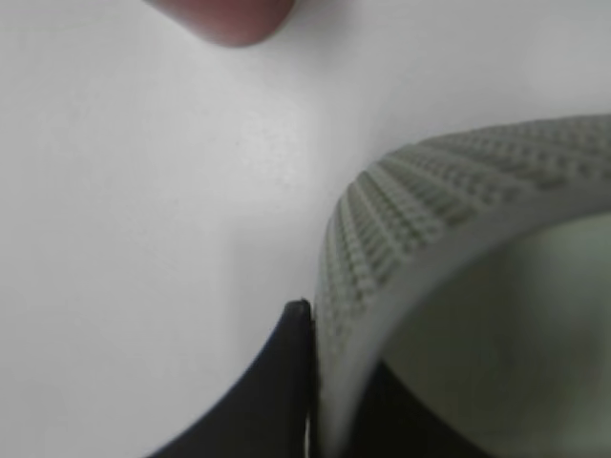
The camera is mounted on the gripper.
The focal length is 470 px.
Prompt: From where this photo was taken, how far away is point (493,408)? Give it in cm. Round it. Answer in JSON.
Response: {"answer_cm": 19}

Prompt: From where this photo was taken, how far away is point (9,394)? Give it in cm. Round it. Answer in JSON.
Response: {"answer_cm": 22}

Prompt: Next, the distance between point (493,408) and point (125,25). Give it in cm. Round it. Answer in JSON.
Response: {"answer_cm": 22}

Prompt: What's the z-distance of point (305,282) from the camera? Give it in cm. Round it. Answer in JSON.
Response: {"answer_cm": 20}

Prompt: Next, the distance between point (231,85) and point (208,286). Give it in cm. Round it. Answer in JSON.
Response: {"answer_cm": 9}

